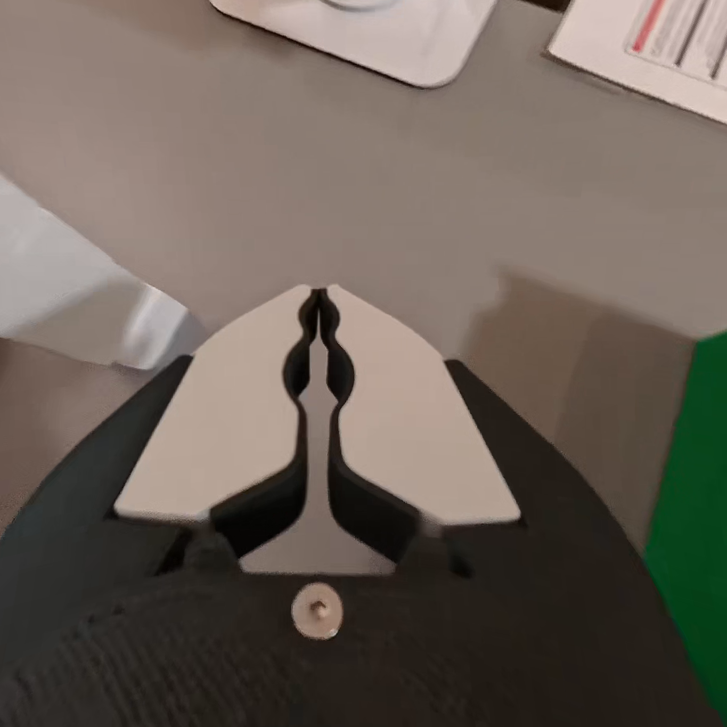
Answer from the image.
distance from camera to the surface at (x=318, y=54): 317 millimeters.
farther of the surface at (x=625, y=298) and the surface at (x=673, y=540): The surface at (x=625, y=298).
the surface at (x=537, y=256) or the surface at (x=649, y=597) farther away: The surface at (x=537, y=256).
the surface at (x=174, y=537) range from camera: 62 millimeters.
the surface at (x=70, y=212) z-depth: 286 millimeters.
